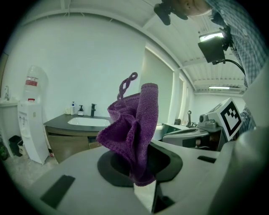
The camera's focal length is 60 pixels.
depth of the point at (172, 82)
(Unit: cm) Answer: 213.5 cm
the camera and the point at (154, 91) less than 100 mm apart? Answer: Yes
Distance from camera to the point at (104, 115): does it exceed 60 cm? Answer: Yes
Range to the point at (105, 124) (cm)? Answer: 67.7 cm
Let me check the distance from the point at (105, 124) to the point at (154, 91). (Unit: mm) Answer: 744 mm
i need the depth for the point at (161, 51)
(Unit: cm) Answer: 145.5 cm
